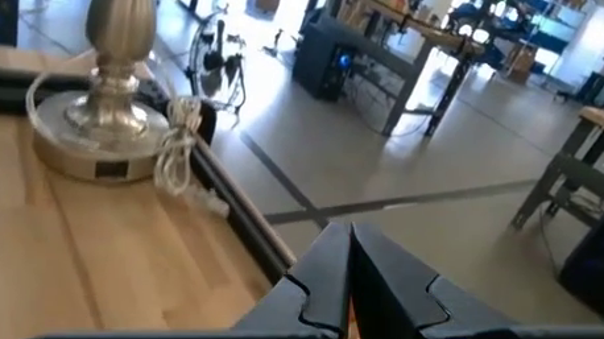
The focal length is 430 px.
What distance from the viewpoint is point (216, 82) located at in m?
2.452

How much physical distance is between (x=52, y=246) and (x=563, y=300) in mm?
2476

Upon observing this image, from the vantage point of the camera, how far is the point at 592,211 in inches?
98.14

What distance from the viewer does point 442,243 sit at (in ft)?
7.363

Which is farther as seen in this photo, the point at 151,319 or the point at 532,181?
the point at 532,181

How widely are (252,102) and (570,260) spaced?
219.2cm

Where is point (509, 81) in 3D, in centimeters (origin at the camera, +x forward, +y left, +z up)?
(521.1, -259.7, 110.4)

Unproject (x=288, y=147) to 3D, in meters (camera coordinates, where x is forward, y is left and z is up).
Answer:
(2.594, 0.081, 0.136)

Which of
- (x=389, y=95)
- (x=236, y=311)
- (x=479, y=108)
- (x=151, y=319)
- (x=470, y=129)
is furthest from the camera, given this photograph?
(x=479, y=108)

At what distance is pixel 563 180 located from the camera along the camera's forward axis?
2687 mm

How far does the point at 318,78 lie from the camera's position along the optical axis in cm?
346.6

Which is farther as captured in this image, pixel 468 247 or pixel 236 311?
pixel 468 247

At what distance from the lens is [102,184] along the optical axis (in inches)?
16.14

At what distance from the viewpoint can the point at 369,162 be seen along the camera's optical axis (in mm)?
2816

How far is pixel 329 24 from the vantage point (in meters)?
3.539

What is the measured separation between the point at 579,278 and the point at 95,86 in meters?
2.568

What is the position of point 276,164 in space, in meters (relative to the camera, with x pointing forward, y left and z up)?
(2.365, 0.139, 0.030)

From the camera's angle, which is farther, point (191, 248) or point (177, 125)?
point (177, 125)

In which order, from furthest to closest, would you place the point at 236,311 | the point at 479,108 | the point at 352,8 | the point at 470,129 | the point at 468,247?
the point at 479,108
the point at 470,129
the point at 352,8
the point at 468,247
the point at 236,311

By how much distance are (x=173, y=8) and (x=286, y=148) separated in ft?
8.246

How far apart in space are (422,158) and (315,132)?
85.9 centimetres

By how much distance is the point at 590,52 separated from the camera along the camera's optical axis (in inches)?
186.32

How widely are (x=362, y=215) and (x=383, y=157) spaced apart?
84.7cm
